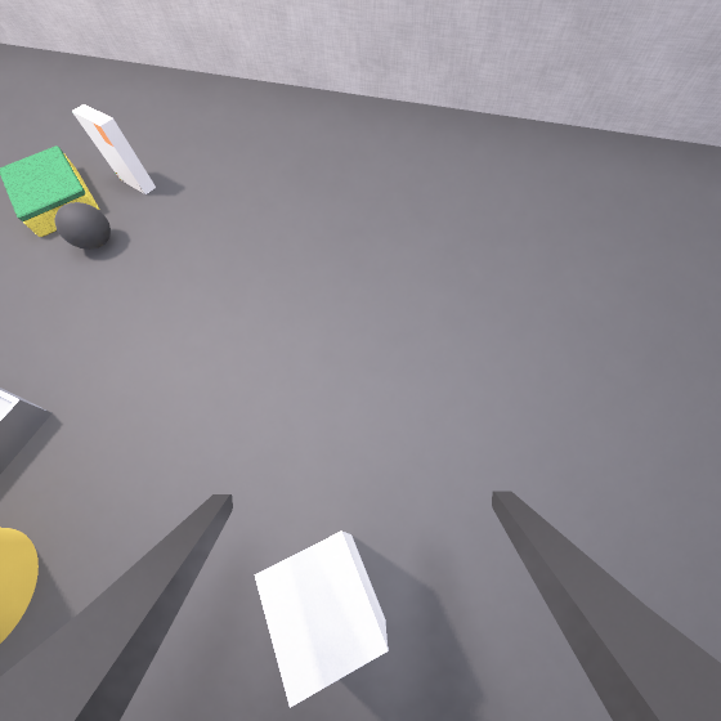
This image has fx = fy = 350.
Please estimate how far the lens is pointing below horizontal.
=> 62 degrees
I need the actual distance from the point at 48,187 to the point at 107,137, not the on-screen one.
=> 85 mm
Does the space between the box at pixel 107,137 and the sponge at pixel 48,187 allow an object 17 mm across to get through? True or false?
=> true
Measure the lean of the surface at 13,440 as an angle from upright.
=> 0 degrees
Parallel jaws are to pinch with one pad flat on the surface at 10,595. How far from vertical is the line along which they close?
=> 89 degrees
